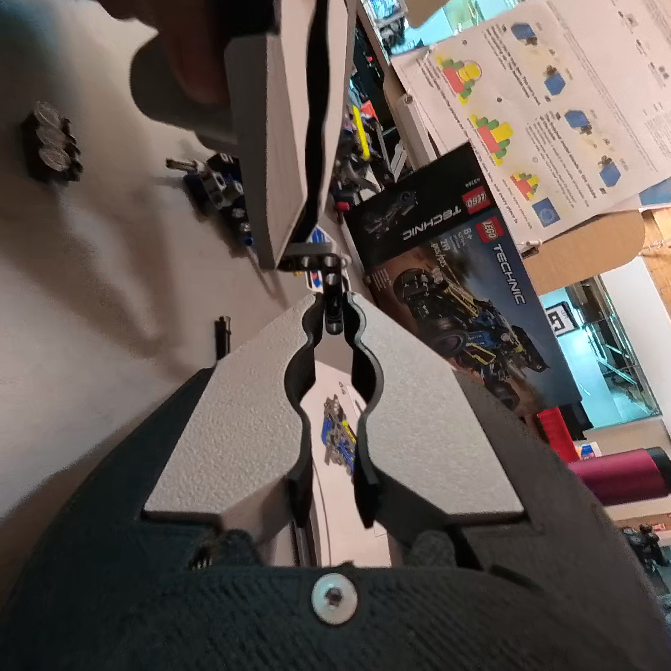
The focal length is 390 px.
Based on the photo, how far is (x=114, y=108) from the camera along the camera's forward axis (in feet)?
0.550

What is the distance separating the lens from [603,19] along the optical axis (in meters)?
0.497

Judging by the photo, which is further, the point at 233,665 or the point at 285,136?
the point at 285,136

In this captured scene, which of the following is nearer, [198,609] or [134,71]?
[198,609]

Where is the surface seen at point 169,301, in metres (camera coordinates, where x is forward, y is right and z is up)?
(0.155, -0.068, 0.014)

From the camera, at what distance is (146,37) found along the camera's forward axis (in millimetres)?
210

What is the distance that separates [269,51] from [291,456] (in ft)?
0.324

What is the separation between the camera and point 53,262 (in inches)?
4.70

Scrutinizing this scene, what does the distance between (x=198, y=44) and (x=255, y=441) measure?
4.20 inches

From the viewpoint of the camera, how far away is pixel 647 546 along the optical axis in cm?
191.0

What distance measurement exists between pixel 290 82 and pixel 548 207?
0.451 metres

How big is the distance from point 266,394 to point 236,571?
0.128ft

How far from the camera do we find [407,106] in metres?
0.445

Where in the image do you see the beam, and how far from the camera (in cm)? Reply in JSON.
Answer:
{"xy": [314, 263], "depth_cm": 13.6}

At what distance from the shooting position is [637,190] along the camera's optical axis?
466 mm

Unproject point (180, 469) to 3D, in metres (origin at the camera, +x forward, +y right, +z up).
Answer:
(0.070, -0.028, -0.024)

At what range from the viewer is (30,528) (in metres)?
0.091
